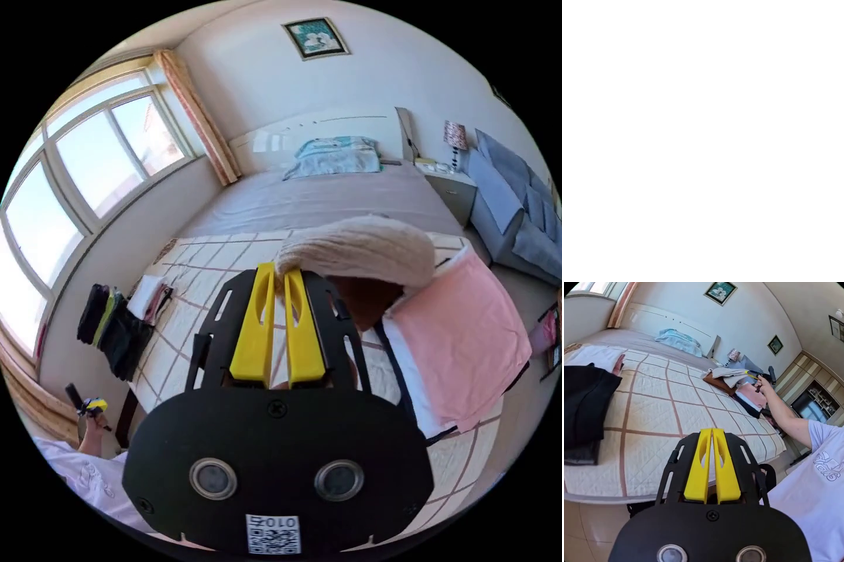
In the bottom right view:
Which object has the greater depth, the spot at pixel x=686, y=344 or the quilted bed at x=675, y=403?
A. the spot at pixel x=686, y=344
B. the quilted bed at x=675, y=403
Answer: A
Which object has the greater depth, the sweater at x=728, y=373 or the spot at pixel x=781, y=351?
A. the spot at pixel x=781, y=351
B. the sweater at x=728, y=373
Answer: A
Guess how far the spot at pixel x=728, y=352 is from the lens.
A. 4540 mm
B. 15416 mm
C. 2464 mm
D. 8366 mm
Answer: C
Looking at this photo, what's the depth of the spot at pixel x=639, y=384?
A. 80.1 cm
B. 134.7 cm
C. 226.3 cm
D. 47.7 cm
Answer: D
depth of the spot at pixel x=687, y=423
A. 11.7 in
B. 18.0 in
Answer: B
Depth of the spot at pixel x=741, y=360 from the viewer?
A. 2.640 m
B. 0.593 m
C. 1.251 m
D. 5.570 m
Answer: A
